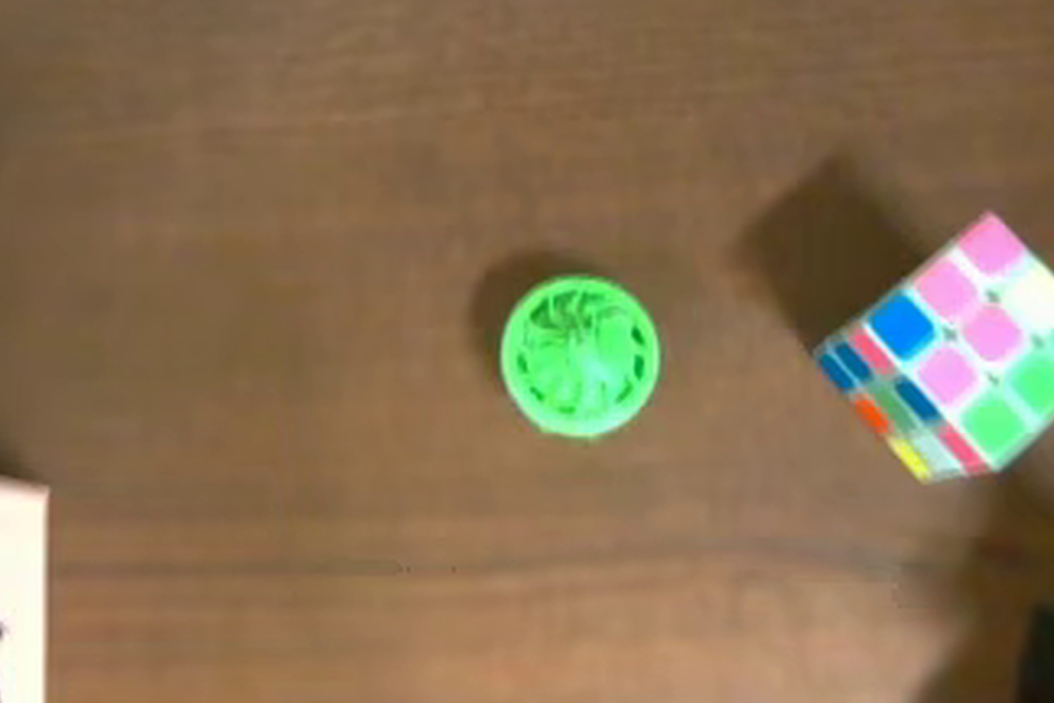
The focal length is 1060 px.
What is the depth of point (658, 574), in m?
0.352
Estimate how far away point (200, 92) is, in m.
0.403
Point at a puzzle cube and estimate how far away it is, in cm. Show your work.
Location: (974, 356)
Edge pixels: (904, 283), (1039, 433)
Size in pixels = √((1039 − 904)² + (433 − 283)²) = 202 px
True size ≈ 5.8 cm
Depth = focal length × true size / size in pixels = 1060 × 5.8 / 202 = 30.4 cm
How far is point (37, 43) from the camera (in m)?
0.411
